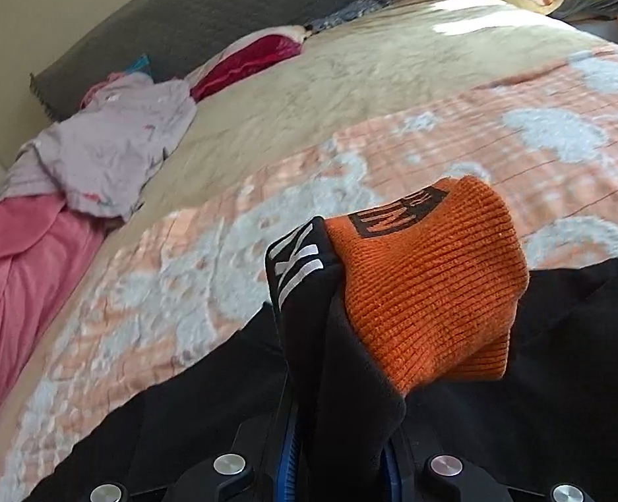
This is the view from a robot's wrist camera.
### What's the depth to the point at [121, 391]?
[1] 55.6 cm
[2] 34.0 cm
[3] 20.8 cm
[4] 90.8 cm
2

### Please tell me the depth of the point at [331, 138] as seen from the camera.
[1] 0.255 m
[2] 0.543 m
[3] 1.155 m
2

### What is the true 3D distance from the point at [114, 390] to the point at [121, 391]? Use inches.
0.4 in

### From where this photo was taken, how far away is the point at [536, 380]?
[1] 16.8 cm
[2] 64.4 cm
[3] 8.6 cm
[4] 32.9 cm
1

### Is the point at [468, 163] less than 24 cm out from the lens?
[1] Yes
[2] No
2

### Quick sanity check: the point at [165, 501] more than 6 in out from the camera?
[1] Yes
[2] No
2

